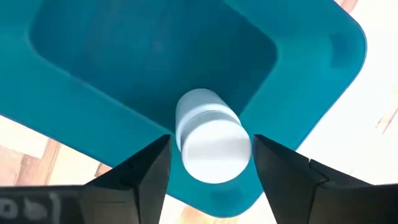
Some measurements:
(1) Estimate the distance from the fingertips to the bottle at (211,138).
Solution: Approximately 0.5 inches
